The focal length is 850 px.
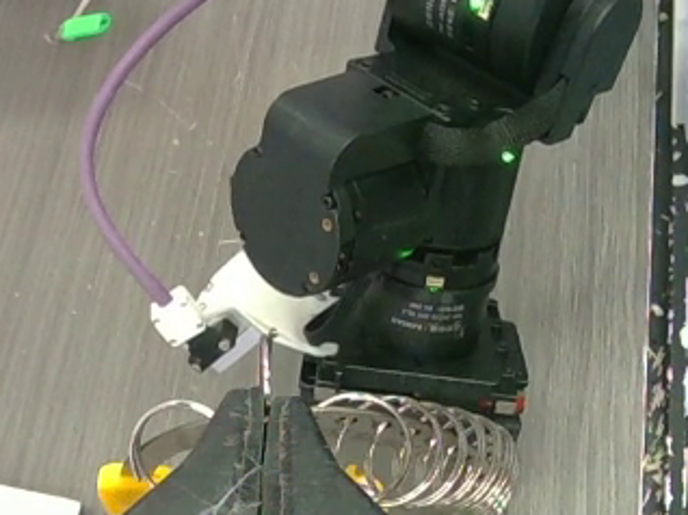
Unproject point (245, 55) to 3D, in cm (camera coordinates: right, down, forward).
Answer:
(-7.5, -15.3, 64.9)

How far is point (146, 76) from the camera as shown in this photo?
26.24 inches

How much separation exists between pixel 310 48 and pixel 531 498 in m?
0.358

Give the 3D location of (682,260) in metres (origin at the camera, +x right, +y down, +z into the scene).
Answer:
(0.185, 0.002, 0.483)

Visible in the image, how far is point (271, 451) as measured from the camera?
112 millimetres

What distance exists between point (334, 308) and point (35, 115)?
0.428 meters

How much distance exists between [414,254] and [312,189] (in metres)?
0.078

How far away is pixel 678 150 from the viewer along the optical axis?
20.26 inches

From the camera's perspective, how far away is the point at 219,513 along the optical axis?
8.8cm

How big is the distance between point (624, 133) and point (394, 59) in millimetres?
266

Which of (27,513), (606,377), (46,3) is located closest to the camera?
(606,377)

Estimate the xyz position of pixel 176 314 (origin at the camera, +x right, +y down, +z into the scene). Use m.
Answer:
(-0.077, 0.026, 0.383)

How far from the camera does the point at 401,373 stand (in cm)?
35.9

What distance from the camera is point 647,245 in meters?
0.493

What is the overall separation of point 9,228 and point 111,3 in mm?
217

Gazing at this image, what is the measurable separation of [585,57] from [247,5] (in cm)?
44.1

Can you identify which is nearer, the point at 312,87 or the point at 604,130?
the point at 312,87

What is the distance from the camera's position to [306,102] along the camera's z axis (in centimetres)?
27.8

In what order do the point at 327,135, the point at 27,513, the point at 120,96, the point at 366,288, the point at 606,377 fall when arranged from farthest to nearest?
the point at 120,96, the point at 27,513, the point at 606,377, the point at 366,288, the point at 327,135

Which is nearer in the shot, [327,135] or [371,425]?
[327,135]

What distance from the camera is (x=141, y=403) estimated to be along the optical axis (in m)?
0.540

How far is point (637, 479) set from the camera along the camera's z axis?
43.9 centimetres
